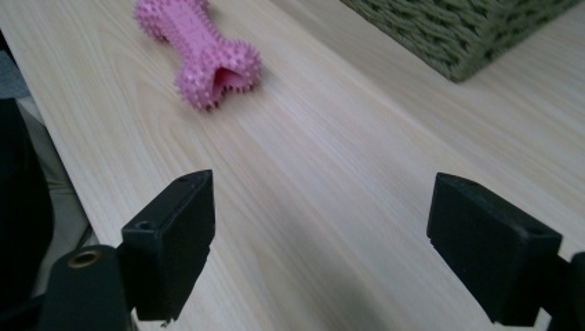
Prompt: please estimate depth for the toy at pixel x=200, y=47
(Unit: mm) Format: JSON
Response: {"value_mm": 195}

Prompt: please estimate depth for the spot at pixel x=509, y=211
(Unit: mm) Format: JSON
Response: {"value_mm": 71}

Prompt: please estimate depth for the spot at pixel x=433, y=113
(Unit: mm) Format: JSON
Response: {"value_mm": 192}

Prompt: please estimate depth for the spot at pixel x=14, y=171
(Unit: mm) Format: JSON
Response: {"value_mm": 254}

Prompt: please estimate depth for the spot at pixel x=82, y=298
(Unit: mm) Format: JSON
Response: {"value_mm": 51}

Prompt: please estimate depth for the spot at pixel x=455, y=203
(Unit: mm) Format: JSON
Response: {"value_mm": 84}

